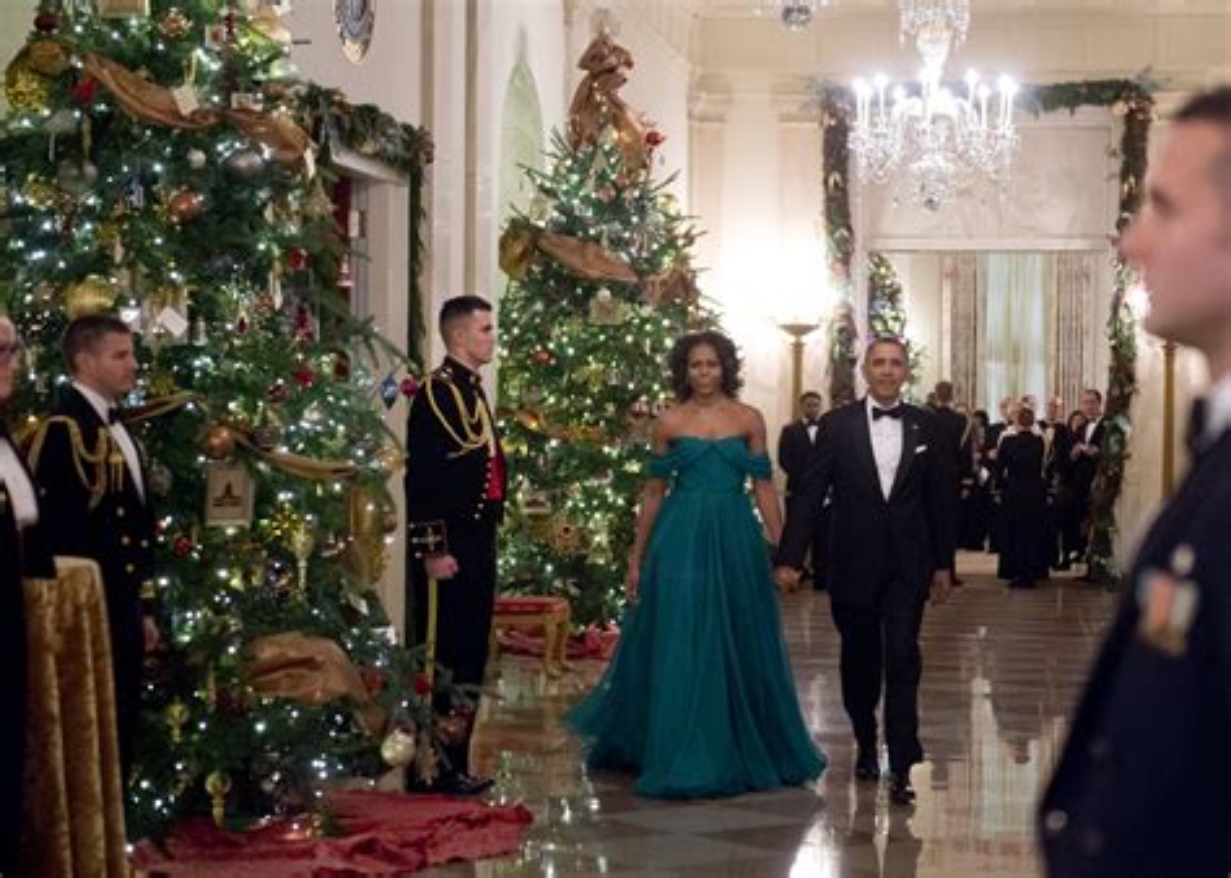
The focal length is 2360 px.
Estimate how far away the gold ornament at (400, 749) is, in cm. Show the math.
Opposite edges: (397, 727), (397, 768)
True size: about 12.4 cm
Size in the image = 768 - 727 = 41 px
Depth = focal length * true size / size in the image = 2360 * 12.4 / 41 = 713.8 cm
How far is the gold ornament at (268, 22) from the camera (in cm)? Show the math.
Opposite edges: (269, 0), (269, 39)
True size: about 12.0 cm
Size in the image = 39 - 0 = 39 px
Depth = focal length * true size / size in the image = 2360 * 12.0 / 39 = 726.2 cm
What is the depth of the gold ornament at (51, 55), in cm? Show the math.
Opposite edges: (26, 57), (72, 57)
True size: about 12.8 cm
Size in the image = 72 - 26 = 46 px
Depth = focal length * true size / size in the image = 2360 * 12.8 / 46 = 656.7 cm
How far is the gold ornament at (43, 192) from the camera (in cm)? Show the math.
Opposite edges: (22, 192), (58, 192)
True size: about 10.2 cm
Size in the image = 58 - 22 = 36 px
Depth = focal length * true size / size in the image = 2360 * 10.2 / 36 = 668.7 cm
